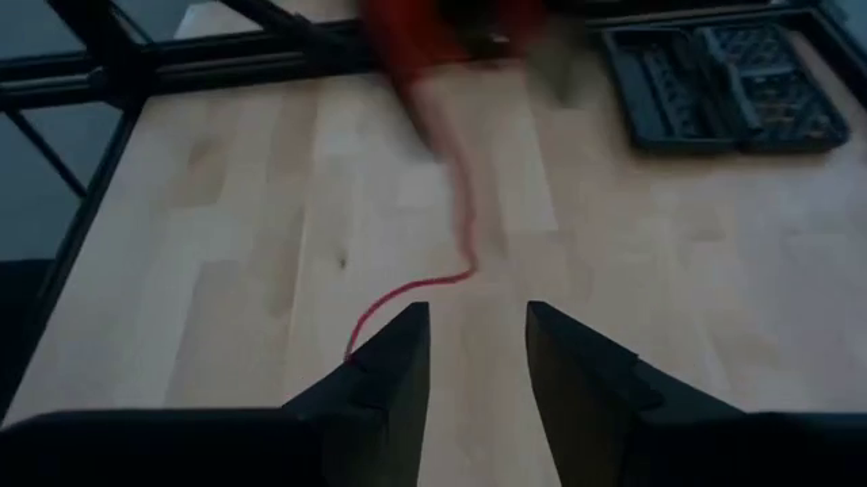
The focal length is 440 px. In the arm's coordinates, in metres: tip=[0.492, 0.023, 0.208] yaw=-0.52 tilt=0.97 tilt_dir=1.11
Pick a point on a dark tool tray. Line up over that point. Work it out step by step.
Dark tool tray: at (721, 92)
Where the gripper would land: (481, 460)
Gap right in the image ≈ 0.233 m
Gap up in the image ≈ 0.297 m
Image right, in the arm's axes = (cos(yaw), sin(yaw)) = (cos(-0.52), sin(-0.52)) = (0.868, -0.497)
Image up, in the arm's axes = (-sin(yaw), cos(yaw)) = (0.497, 0.868)
Move = gap right × image right + gap up × image up = 0.233 × (0.868, -0.497) + 0.297 × (0.497, 0.868) = (0.350, 0.142) m
Target = tip + move = (0.492, 0.023) + (0.350, 0.142) = (0.842, 0.165) m
Distance to move = √(0.350² + 0.142²) = 0.378 m
Already lined up (within 0.02 m)? 0.378 ≥ 0.02, so no
